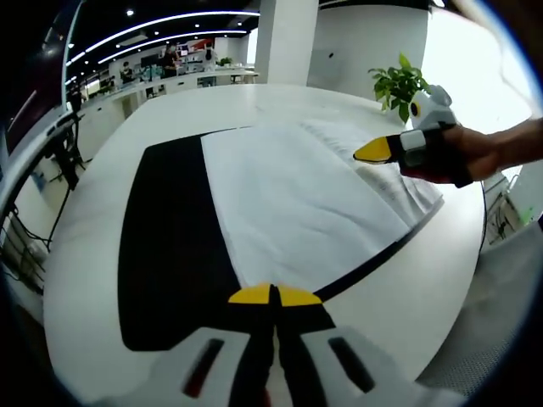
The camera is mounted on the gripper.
| the spot at pixel (357, 95) camera distance | 227.2 centimeters |
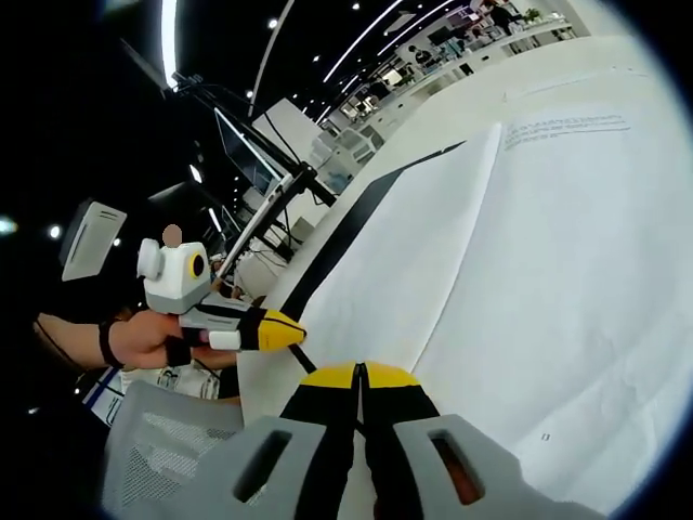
| the spot at pixel (336, 307) camera distance | 21.5 centimeters |
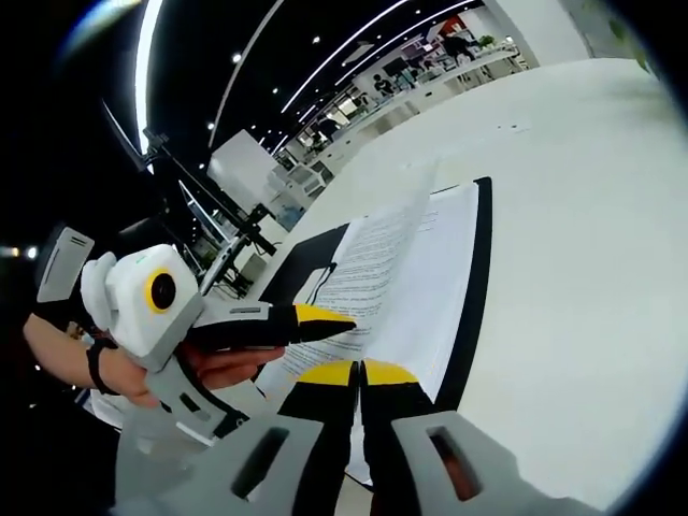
| the spot at pixel (296, 348) camera distance | 24.8 centimeters |
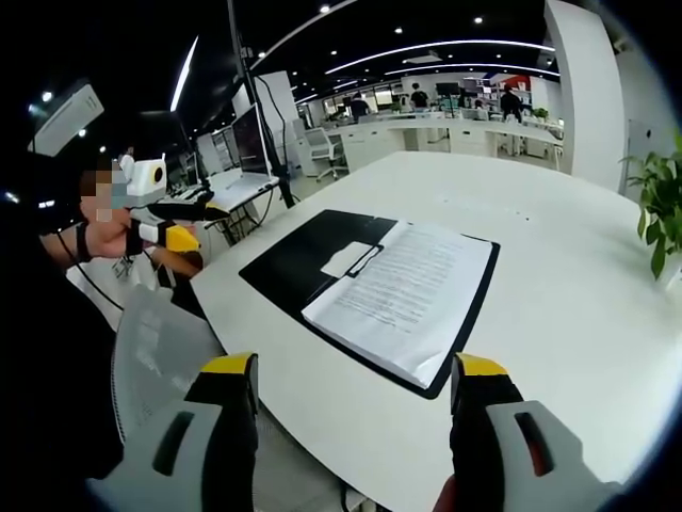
| the spot at pixel (317, 157) camera distance | 319.4 centimeters |
